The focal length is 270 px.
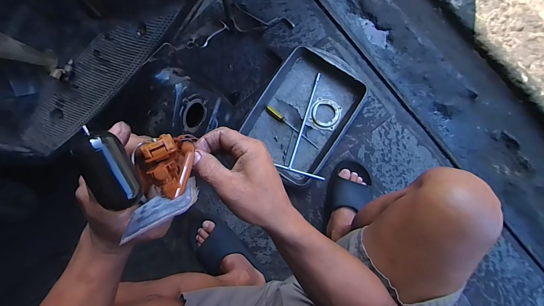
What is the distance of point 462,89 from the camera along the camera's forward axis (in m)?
0.782

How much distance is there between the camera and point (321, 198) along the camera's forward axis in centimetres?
76.5

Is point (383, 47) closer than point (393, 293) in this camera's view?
No

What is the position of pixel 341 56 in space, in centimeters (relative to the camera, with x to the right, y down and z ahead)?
(20.4, -28.0, 78.7)

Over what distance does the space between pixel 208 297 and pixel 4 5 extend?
719 mm

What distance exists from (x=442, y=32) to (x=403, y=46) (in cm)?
14.1

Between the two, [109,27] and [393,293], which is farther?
[109,27]

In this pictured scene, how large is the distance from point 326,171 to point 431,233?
17.24 inches

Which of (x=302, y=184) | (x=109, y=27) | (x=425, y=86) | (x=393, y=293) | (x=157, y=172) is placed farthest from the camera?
(x=425, y=86)

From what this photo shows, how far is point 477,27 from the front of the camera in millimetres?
802

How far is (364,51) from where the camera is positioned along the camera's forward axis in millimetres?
809

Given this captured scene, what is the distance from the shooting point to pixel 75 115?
568mm

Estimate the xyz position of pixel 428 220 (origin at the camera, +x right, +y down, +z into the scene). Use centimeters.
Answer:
(19.3, 8.3, 33.2)

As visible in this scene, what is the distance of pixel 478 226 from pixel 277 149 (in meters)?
0.523

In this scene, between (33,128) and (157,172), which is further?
(33,128)

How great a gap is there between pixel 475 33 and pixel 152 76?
0.907 meters

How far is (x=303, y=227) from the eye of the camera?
300 mm

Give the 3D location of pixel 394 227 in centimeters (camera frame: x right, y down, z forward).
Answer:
(16.9, 10.3, 37.4)

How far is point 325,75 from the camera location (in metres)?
0.773

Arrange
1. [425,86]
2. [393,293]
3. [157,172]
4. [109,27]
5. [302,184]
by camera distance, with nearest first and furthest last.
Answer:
[157,172], [393,293], [109,27], [302,184], [425,86]

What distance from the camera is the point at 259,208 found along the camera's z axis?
27.3cm

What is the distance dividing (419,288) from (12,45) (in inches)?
30.74

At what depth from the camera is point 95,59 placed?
21.63 inches
